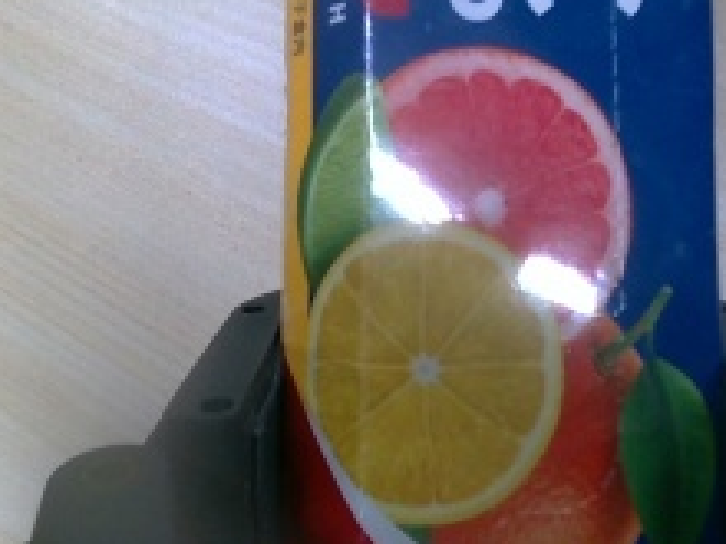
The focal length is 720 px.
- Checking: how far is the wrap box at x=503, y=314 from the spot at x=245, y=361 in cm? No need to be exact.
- approx 3 centimetres
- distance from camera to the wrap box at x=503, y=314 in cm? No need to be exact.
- Approximately 7 centimetres.
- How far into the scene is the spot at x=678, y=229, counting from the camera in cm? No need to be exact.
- The camera is 7 centimetres from the spot at x=678, y=229.
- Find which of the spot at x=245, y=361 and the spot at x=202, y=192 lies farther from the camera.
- the spot at x=202, y=192
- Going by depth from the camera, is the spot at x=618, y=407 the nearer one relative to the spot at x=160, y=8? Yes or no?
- yes
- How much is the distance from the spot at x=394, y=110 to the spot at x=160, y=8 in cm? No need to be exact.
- Around 10 centimetres, point to point.
